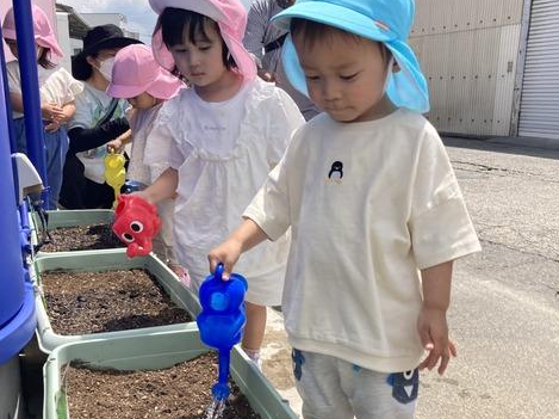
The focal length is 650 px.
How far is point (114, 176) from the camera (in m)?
3.30
